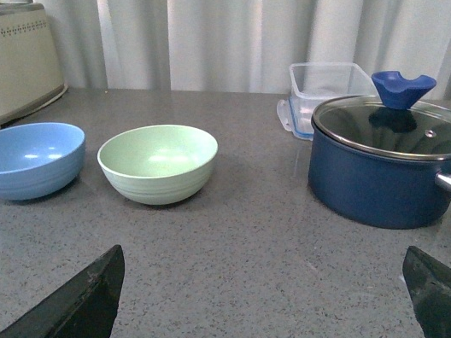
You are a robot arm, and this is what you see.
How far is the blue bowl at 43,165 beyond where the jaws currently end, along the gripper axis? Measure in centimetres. Estimated 23.9 centimetres.
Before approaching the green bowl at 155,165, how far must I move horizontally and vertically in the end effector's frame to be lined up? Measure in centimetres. The alignment correction needed for the green bowl at 155,165 in the gripper frame is 10.5 centimetres left and 13.8 centimetres down.
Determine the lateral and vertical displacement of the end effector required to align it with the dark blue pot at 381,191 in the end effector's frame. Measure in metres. To center the dark blue pot at 381,191 on the tool axis, the gripper moves 0.141 metres right and 0.108 metres down.
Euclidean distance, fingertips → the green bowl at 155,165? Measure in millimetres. 361 millimetres in a straight line.
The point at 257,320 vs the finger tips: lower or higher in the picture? In the picture, the point at 257,320 appears lower than the finger tips.
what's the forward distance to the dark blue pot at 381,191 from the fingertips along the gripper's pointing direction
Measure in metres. That'd be 0.206 metres.
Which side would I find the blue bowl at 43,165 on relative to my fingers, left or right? left
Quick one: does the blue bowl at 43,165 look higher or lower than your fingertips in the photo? In the photo, the blue bowl at 43,165 appears higher than the fingertips.
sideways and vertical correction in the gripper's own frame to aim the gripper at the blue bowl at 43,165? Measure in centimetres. The alignment correction needed for the blue bowl at 43,165 in the gripper's frame is 20.4 centimetres left and 9.7 centimetres down.
